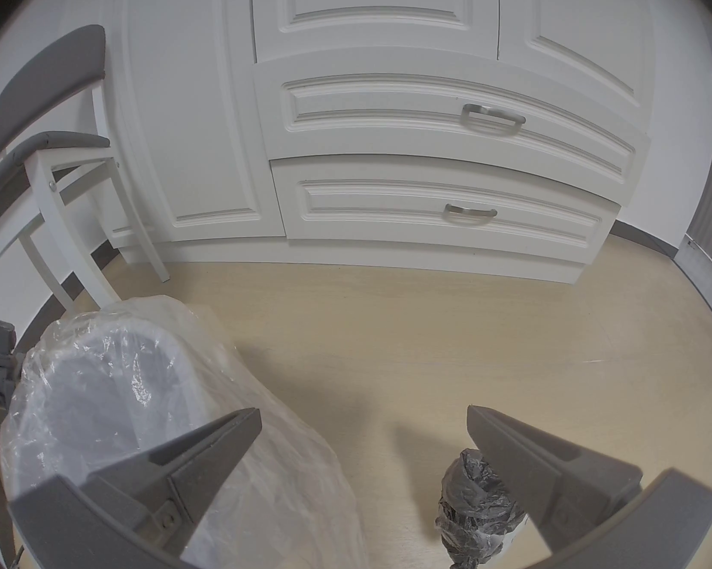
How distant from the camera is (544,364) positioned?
0.319m

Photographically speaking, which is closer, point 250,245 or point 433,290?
point 433,290

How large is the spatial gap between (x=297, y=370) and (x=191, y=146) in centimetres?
51.7

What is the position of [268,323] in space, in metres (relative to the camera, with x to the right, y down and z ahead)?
(-0.177, 0.077, 0.427)

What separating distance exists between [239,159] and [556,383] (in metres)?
0.742

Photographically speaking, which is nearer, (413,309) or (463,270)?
(413,309)

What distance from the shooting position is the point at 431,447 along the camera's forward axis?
24.4 cm

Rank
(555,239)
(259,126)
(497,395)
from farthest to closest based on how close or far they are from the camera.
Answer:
(555,239) > (259,126) > (497,395)

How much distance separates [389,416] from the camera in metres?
0.284

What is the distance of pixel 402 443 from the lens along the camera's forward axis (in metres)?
0.254

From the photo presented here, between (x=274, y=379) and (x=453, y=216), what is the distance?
454mm

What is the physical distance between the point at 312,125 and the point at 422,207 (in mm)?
253

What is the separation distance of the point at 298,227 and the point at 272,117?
231 mm

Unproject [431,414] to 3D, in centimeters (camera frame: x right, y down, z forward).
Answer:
(11.0, 18.7, 28.0)

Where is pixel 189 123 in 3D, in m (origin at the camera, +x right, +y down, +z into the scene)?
(-0.344, -0.342, 0.340)

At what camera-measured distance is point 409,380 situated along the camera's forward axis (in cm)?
32.5

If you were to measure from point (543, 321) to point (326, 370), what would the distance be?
470mm

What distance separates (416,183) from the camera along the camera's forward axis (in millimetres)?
395

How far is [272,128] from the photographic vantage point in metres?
0.344

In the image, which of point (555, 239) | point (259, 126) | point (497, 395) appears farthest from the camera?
point (555, 239)

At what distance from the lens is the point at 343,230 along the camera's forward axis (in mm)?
481

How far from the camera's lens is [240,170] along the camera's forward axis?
0.411 meters

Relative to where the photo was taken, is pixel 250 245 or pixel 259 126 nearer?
pixel 259 126
